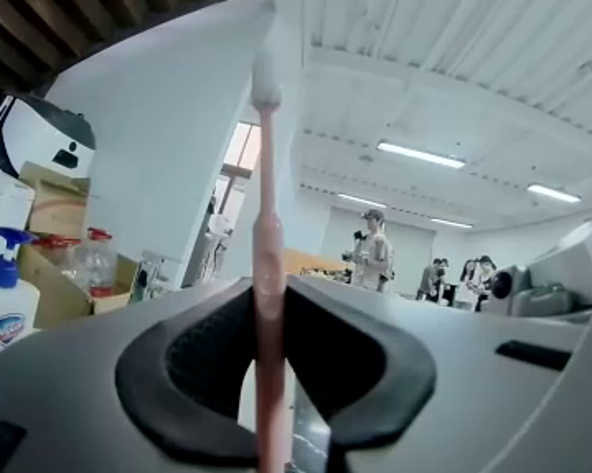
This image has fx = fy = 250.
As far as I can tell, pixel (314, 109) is 2908 mm from the camera.
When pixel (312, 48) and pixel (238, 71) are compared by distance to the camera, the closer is pixel (238, 71).
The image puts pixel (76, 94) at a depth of 1144 mm.
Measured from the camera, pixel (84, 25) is 931 mm away.
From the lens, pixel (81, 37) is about 980 mm away.
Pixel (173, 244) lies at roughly 1190 mm from the camera.
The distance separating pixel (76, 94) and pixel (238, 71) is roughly 1202 mm.
